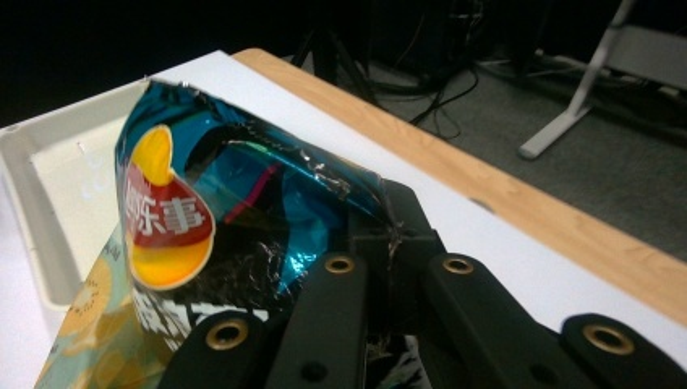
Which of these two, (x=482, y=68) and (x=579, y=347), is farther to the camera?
(x=482, y=68)

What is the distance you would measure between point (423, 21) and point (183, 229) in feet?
5.12

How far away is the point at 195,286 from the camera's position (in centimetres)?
10.3

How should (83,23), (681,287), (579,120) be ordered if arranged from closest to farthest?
1. (681,287)
2. (83,23)
3. (579,120)

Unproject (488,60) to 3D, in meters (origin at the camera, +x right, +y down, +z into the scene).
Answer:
(0.787, -0.724, 1.880)

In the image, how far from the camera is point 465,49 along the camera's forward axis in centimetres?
174.3

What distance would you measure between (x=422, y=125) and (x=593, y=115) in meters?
0.74

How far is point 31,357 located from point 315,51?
1523 millimetres

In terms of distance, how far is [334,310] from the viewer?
62 mm

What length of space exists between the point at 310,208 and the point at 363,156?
33.4cm

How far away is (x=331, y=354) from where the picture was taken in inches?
2.06

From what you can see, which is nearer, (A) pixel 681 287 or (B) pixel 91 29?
(A) pixel 681 287

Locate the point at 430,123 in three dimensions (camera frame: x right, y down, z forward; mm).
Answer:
(380, -308, 1514)

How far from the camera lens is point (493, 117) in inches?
60.15

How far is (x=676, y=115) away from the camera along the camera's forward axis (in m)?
1.46

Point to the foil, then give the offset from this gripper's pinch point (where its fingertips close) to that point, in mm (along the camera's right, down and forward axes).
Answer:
(235, 211), offset (-40, -4, -9)

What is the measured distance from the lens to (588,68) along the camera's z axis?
1.35 m

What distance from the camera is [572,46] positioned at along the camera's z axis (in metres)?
1.71
